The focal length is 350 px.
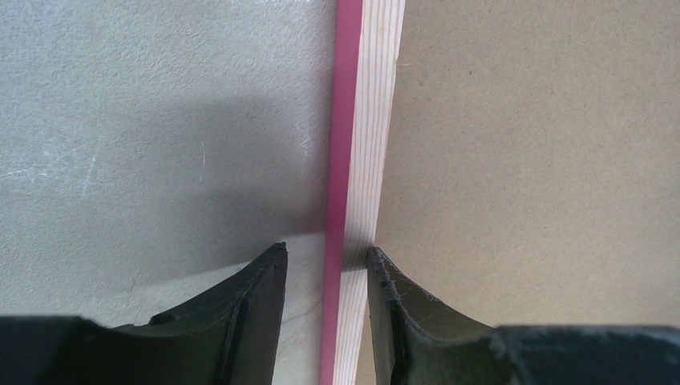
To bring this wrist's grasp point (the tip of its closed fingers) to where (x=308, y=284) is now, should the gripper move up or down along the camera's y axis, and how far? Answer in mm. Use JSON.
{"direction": "down", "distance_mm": 19}

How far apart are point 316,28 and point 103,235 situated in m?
0.10

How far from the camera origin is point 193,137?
4.54 inches

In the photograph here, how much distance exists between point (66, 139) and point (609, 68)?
0.793ft

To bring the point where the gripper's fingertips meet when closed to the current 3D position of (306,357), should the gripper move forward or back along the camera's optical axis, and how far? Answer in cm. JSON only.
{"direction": "forward", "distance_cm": 4.9}

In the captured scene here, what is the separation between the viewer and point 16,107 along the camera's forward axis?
0.09 meters

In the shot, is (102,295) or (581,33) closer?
(102,295)

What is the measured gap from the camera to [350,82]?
0.381ft

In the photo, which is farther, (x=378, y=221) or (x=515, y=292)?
(x=515, y=292)

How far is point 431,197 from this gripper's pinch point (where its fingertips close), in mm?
62

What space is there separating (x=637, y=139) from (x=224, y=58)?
0.843 ft

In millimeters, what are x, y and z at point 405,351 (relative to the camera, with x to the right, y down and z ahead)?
(11, 28, 61)

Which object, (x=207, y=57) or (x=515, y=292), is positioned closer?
(x=207, y=57)

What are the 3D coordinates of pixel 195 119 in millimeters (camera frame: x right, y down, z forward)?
(-49, -25, 113)

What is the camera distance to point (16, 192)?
0.10 m

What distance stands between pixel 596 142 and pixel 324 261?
0.18 metres

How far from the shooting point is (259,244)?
0.481 ft

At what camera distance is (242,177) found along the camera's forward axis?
5.08 inches

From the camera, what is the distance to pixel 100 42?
0.09 meters

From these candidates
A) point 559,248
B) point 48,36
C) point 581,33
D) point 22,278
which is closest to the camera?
point 48,36

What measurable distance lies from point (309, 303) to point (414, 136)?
0.321ft

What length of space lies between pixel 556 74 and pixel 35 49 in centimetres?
20.2

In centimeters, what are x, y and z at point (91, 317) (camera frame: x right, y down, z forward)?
(-9.8, 4.7, 13.2)

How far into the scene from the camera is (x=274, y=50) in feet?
0.37

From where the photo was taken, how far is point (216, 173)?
124 millimetres

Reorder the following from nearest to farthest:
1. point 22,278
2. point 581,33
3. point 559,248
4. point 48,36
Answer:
1. point 48,36
2. point 22,278
3. point 581,33
4. point 559,248

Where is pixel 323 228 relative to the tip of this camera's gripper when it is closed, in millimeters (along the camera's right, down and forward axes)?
(-2, -9, 8)
